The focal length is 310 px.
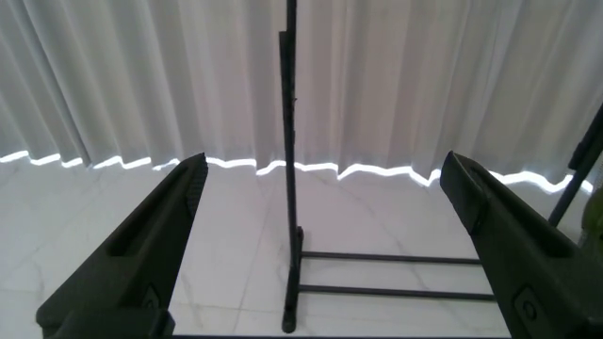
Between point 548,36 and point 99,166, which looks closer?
point 548,36

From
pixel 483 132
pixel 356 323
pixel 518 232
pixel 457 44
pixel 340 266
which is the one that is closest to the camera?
pixel 518 232

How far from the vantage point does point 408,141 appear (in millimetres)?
1505

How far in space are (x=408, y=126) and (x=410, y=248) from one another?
1.958 feet

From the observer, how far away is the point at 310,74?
1.37 m

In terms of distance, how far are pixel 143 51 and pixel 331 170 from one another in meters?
1.03

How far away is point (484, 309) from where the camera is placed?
36.54 inches

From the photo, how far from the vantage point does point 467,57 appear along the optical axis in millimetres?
1259

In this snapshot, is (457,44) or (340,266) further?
(457,44)

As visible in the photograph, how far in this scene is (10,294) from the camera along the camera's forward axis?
1.00 meters

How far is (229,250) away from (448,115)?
3.653 feet

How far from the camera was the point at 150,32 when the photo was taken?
128.4cm

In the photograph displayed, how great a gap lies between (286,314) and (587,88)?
1501 millimetres

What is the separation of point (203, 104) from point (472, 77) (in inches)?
47.95

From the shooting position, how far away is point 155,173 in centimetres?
155.0

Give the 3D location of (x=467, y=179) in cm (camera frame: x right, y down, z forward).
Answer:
(10.3, 0.5, 18.9)

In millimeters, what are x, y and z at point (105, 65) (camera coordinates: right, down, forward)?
(-892, -481, 1367)

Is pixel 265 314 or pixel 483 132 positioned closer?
pixel 265 314

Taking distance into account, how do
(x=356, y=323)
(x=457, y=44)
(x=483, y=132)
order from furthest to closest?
1. (x=483, y=132)
2. (x=457, y=44)
3. (x=356, y=323)

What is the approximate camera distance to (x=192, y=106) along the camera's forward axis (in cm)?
148.4

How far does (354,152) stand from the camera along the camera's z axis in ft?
5.11

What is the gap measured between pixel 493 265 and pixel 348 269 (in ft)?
3.11

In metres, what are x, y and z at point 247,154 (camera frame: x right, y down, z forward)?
(-0.283, -0.085, 1.604)
